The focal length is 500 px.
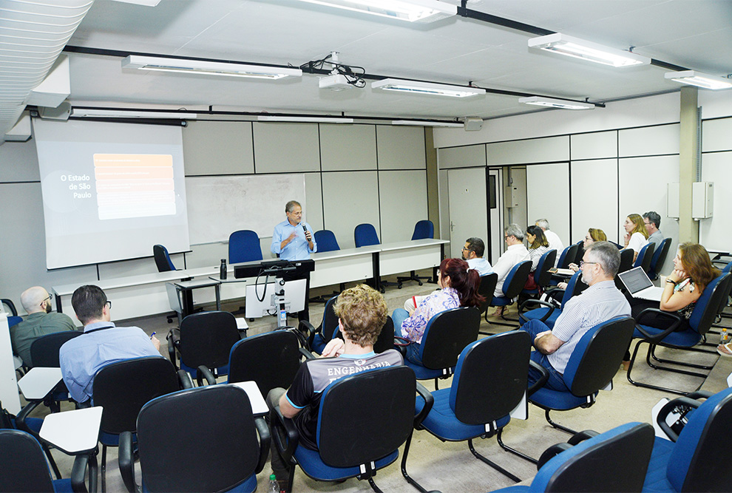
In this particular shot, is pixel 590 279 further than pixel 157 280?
No

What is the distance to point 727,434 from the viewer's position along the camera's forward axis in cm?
171

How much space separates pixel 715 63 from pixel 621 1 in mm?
3020

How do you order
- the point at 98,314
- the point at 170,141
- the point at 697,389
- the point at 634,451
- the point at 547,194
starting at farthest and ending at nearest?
the point at 547,194
the point at 170,141
the point at 697,389
the point at 98,314
the point at 634,451

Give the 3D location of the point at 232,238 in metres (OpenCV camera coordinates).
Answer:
(-1.86, -0.11, 6.95)

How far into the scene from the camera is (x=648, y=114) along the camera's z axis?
7.38 meters

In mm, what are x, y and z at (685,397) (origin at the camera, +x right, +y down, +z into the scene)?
(1464, 692, 2293)

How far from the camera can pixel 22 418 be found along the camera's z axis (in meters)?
2.57

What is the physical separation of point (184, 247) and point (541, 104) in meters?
5.52

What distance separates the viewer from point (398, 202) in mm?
9852

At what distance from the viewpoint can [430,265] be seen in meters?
8.38

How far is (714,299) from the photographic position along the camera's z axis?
3713 millimetres

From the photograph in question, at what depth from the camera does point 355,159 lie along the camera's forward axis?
361 inches

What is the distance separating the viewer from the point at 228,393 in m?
1.95

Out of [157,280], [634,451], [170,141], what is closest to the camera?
[634,451]

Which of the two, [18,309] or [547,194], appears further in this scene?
[547,194]

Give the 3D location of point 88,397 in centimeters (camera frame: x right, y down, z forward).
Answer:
(-153, 83, 276)

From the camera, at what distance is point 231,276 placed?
6.20 meters

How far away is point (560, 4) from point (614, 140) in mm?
5092

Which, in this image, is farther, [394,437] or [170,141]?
[170,141]

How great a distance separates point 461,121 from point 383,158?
63.3 inches

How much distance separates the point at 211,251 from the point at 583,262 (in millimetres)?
5808

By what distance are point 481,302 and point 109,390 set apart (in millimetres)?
2411
